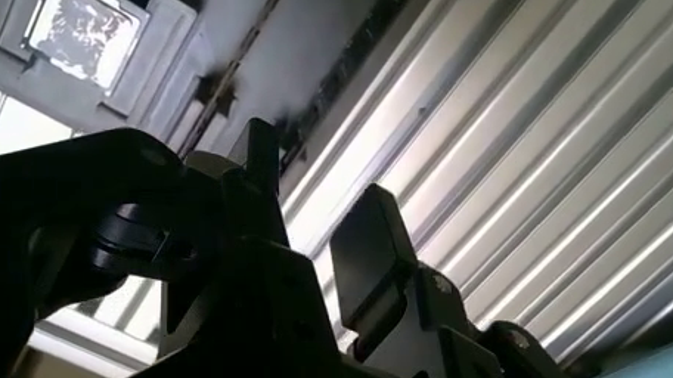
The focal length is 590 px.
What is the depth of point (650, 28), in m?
0.234
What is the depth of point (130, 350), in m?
0.316
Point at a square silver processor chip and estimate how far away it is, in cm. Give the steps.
Location: (84, 30)
Endpoints: (38, 4), (132, 51)
Apparent size = √((132 - 38)² + (51 - 4)²) = 105 px
Real size ≈ 3.7 cm
Distance from the camera = focal length · real size / apparent size = 590 · 3.7 / 105 = 20.8 cm
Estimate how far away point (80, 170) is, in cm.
9.4
